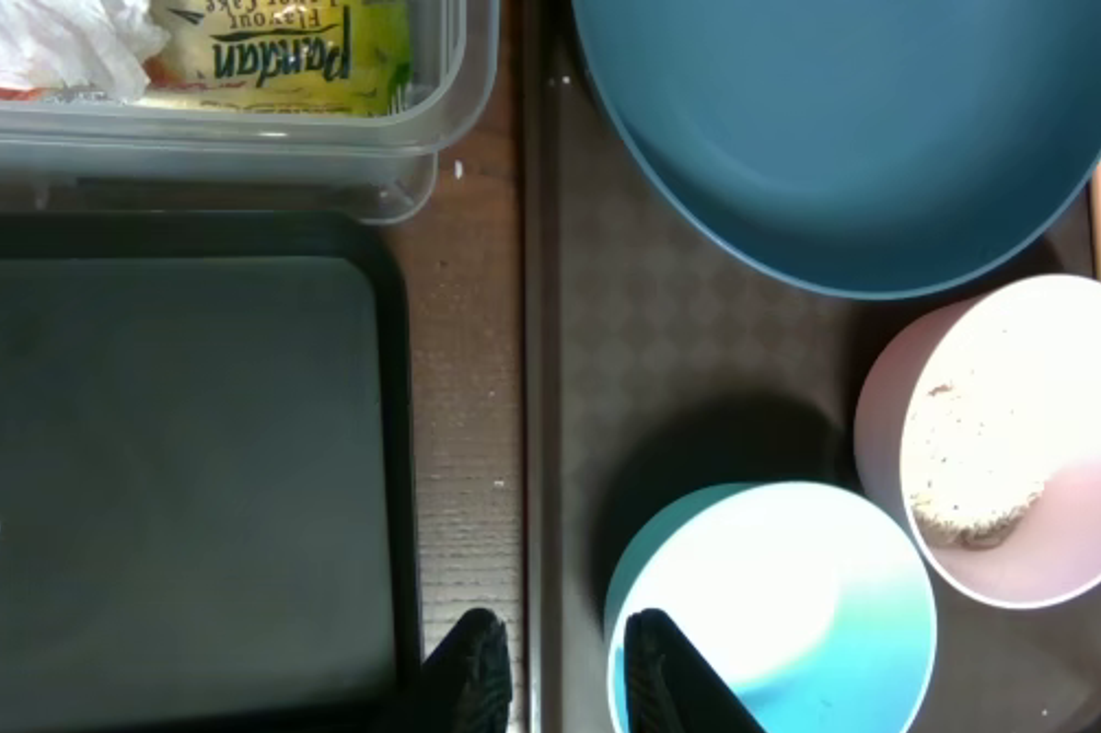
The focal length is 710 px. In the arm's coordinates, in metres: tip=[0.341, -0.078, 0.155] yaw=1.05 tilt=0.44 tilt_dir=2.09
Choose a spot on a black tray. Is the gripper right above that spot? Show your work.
Black tray: pixel (117, 458)
Where the gripper would land: (449, 454)
Error right in the picture ≈ -0.108 m
Error up in the picture ≈ 0.001 m
Picture right, in the arm's axes = (cos(yaw), sin(yaw)) = (cos(1.05), sin(1.05)) = (0.498, 0.867)
Picture up, in the arm's axes = (-sin(yaw), cos(yaw)) = (-0.867, 0.498)
Move = error right · picture right + error up · picture up = -0.108 · (0.498, 0.867) + 0.001 · (-0.867, 0.498) = (-0.055, -0.093) m
Goal = tip + move = (0.341, -0.078) + (-0.055, -0.093) = (0.286, -0.171) m
Length of the move = √((-0.055)² + (-0.093)²) = 0.108 m
Lined up (within 0.02 m)? 0.108 ≥ 0.02, so no
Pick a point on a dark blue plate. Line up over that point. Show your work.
Dark blue plate: pixel (861, 132)
Where the gripper would land: (449, 454)
Error right in the picture ≈ 0.155 m
Error up in the picture ≈ 0.122 m
Picture right, in the arm's axes = (cos(yaw), sin(yaw)) = (cos(1.05), sin(1.05)) = (0.498, 0.867)
Picture up, in the arm's axes = (-sin(yaw), cos(yaw)) = (-0.867, 0.498)
Move = error right · picture right + error up · picture up = 0.155 · (0.498, 0.867) + 0.122 · (-0.867, 0.498) = (-0.029, 0.195) m
Goal = tip + move = (0.341, -0.078) + (-0.029, 0.195) = (0.312, 0.117) m
Length of the move = √((-0.029)² + 0.195²) = 0.197 m
Lined up before the move (within 0.02 m)? 0.197 ≥ 0.02, so no
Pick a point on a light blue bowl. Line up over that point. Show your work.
Light blue bowl: pixel (773, 635)
Where the gripper would land: (449, 454)
Error right in the picture ≈ 0.127 m
Error up in the picture ≈ -0.075 m
Picture right, in the arm's axes = (cos(yaw), sin(yaw)) = (cos(1.05), sin(1.05)) = (0.498, 0.867)
Picture up, in the arm's axes = (-sin(yaw), cos(yaw)) = (-0.867, 0.498)
Move = error right · picture right + error up · picture up = 0.127 · (0.498, 0.867) + (-0.075) · (-0.867, 0.498) = (0.128, 0.073) m
Goal = tip + move = (0.341, -0.078) + (0.128, 0.073) = (0.469, -0.005) m
Length of the move = √(0.128² + 0.073²) = 0.147 m
Lined up before the move (within 0.02 m)? 0.147 ≥ 0.02, so no
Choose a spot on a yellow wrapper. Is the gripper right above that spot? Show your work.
Yellow wrapper: pixel (281, 49)
Where the gripper would land: (449, 454)
Error right in the picture ≈ -0.052 m
Error up in the picture ≈ 0.127 m
Picture right, in the arm's axes = (cos(yaw), sin(yaw)) = (cos(1.05), sin(1.05)) = (0.498, 0.867)
Picture up, in the arm's axes = (-sin(yaw), cos(yaw)) = (-0.867, 0.498)
Move = error right · picture right + error up · picture up = -0.052 · (0.498, 0.867) + 0.127 · (-0.867, 0.498) = (-0.136, 0.018) m
Goal = tip + move = (0.341, -0.078) + (-0.136, 0.018) = (0.205, -0.060) m
Length of the move = √((-0.136)² + 0.018²) = 0.137 m
Lined up (within 0.02 m)? 0.137 ≥ 0.02, so no
